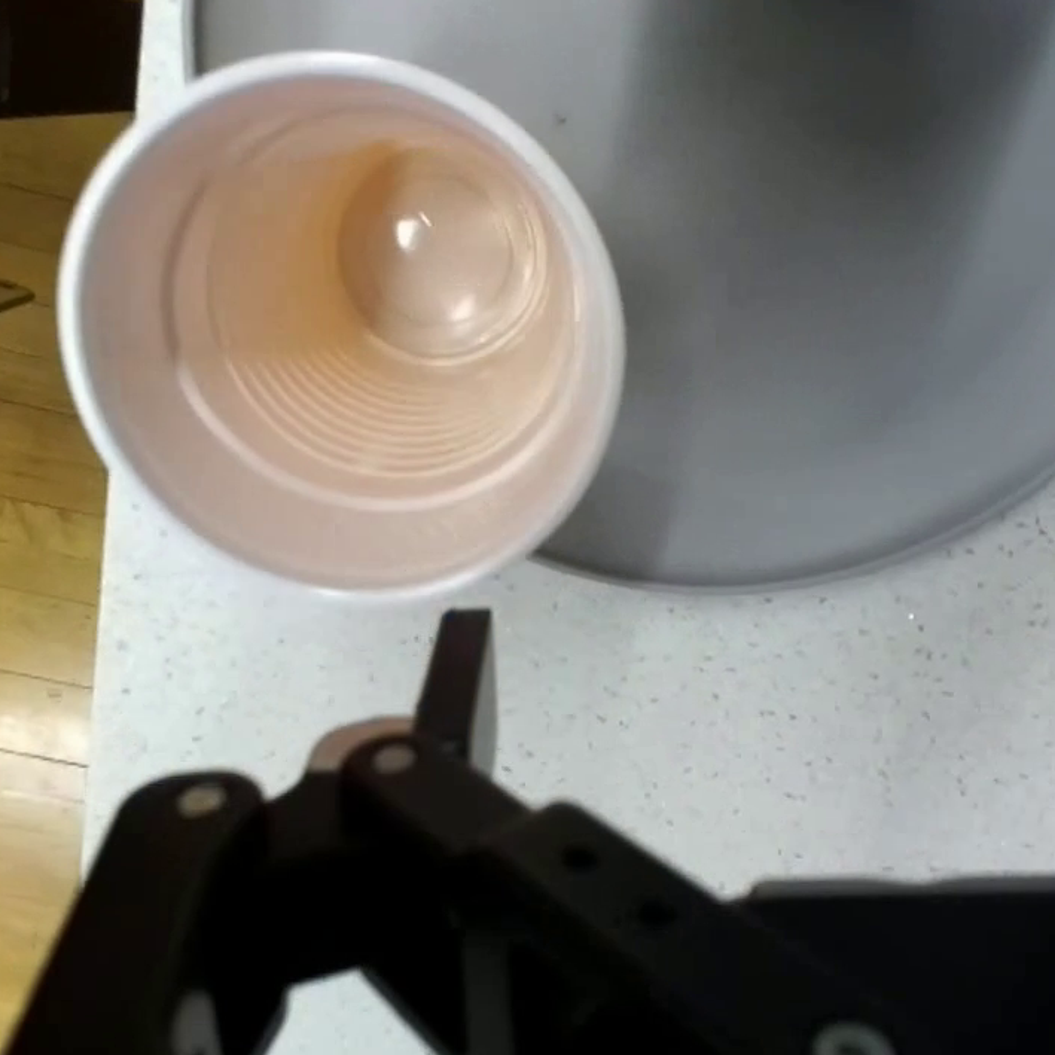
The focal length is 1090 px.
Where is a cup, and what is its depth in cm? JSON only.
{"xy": [344, 322], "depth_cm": 28.5}
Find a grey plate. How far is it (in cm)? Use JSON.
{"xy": [920, 191], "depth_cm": 28.2}
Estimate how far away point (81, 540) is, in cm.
127.3
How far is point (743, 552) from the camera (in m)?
0.314
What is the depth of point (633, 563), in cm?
31.4
